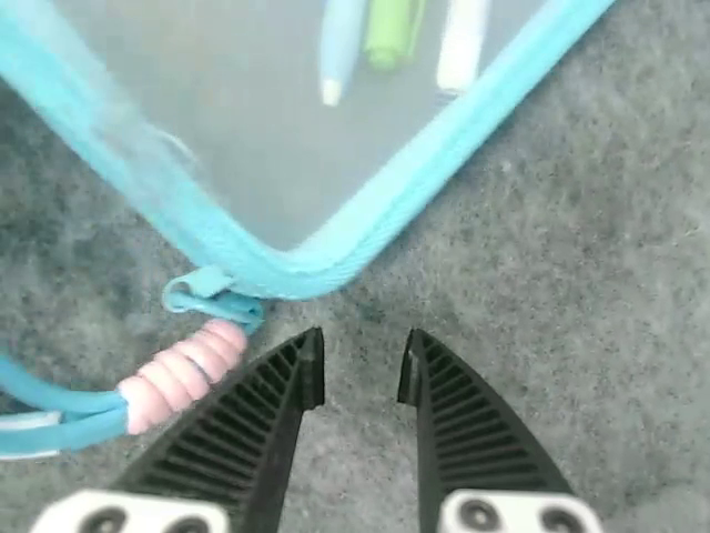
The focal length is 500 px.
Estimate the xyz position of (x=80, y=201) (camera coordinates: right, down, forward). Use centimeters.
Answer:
(-7.9, -1.8, 14.0)

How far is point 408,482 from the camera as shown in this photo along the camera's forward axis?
0.157m

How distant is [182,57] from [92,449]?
4.56 inches

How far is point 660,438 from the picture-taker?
0.170 m

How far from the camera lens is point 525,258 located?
161 mm

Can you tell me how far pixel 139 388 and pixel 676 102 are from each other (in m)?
0.191

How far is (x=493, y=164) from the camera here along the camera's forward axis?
0.158 m

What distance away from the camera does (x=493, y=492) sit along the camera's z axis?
8.1 cm

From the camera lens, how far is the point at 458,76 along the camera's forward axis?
159mm

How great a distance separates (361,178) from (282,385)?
0.236ft

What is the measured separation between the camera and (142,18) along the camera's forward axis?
5.67 inches

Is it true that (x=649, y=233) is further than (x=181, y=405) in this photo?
Yes

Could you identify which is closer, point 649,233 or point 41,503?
point 41,503

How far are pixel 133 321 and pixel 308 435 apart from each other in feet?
0.201

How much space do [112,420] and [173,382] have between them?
0.017 metres

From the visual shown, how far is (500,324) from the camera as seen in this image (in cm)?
16.0

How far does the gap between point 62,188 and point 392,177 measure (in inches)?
3.64

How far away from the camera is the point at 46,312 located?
140mm

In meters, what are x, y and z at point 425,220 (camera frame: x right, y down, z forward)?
(0.019, -0.014, 0.155)

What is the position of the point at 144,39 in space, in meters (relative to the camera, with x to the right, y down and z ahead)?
(-0.064, -0.066, 0.145)
